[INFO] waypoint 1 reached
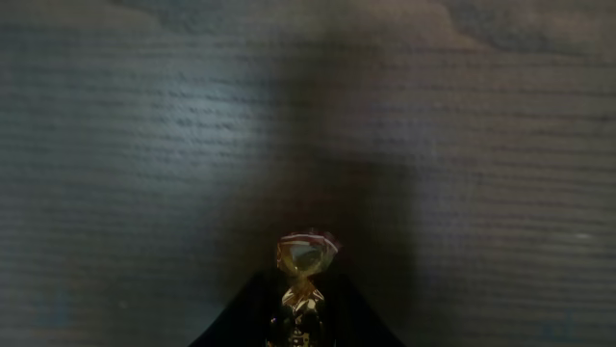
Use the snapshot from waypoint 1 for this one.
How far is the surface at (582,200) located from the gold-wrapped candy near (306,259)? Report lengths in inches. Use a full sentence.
A straight line from the surface at (582,200) to the gold-wrapped candy near (306,259) would be 3.5 inches long.
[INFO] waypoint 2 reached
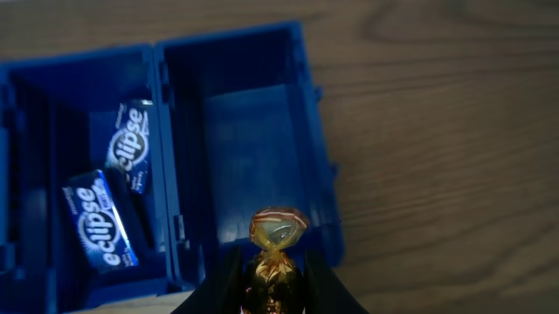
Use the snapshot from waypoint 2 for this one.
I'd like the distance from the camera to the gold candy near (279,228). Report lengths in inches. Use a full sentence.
From the look of it, the gold candy near (279,228) is 3.9 inches from the camera.
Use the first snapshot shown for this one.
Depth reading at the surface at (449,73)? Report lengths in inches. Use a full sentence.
The z-distance from the camera to the surface at (449,73) is 3.6 inches.
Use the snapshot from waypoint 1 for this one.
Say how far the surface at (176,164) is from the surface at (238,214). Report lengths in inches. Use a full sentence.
The surface at (176,164) and the surface at (238,214) are 0.9 inches apart.
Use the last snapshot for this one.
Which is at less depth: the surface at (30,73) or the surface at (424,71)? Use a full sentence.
The surface at (30,73) and the surface at (424,71) differ in depth, and the closer of them is the surface at (30,73).
